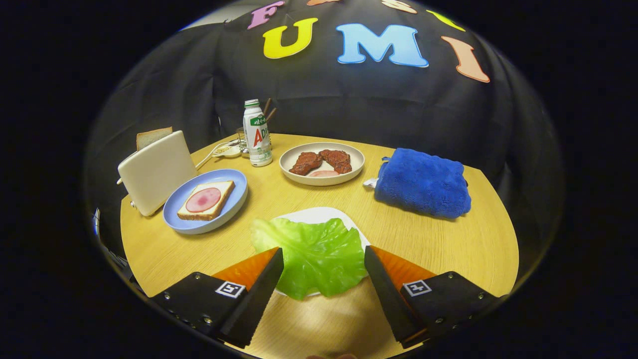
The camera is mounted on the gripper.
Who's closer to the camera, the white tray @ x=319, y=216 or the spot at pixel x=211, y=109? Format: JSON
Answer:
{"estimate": "white tray @ x=319, y=216"}
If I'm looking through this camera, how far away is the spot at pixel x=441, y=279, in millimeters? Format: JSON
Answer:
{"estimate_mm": 62}
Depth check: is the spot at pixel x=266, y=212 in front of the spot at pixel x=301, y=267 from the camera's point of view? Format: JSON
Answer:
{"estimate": false}
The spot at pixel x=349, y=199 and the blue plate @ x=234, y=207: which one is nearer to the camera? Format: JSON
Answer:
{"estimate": "blue plate @ x=234, y=207"}
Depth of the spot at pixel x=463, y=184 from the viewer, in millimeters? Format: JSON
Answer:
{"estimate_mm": 224}
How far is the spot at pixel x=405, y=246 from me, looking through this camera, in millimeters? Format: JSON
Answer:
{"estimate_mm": 202}
